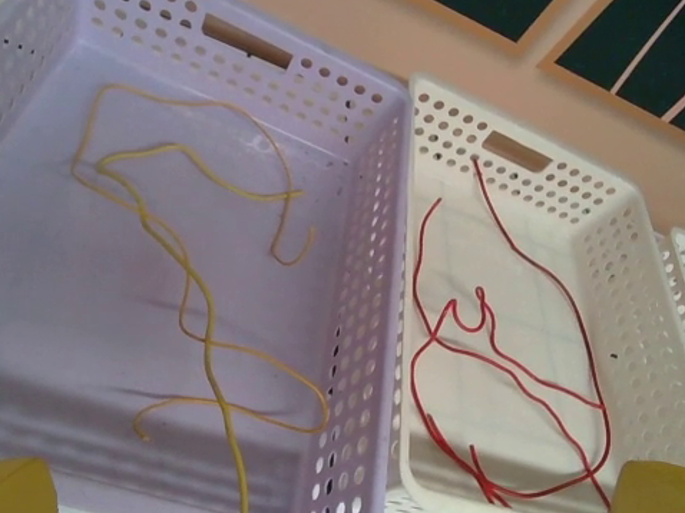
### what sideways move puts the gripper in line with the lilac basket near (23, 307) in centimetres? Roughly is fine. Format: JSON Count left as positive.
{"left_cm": 17}

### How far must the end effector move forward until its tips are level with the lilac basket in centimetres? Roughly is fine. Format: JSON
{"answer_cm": 20}

